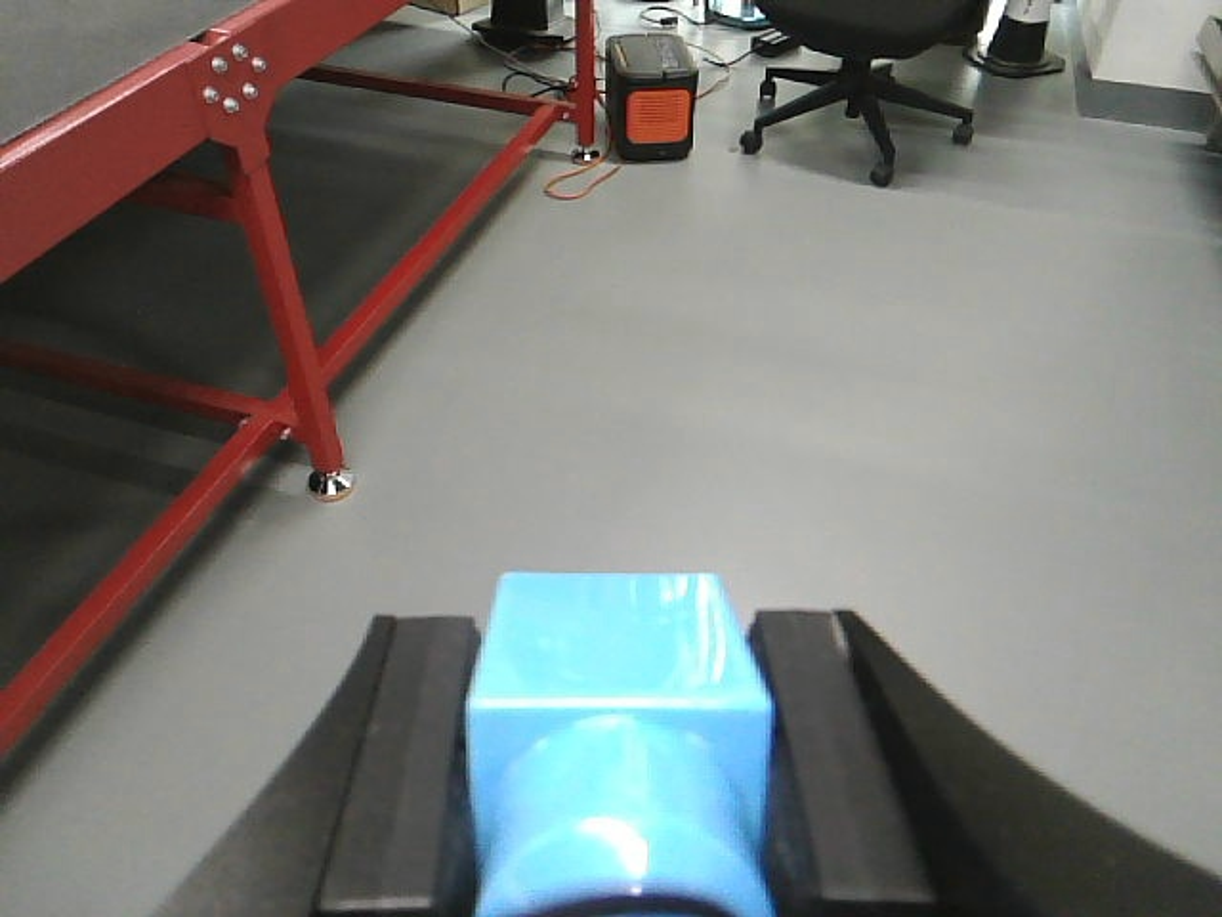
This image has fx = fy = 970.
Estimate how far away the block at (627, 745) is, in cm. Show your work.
True size ≈ 3.1 cm
Edge pixels: (466, 745), (772, 745)
Apparent size = 772 - 466 = 306 px
Depth = focal length · true size / apparent size = 970 · 3.1 / 306 = 9.8 cm
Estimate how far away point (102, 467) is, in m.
1.71
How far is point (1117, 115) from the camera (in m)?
2.86
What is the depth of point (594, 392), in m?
1.89
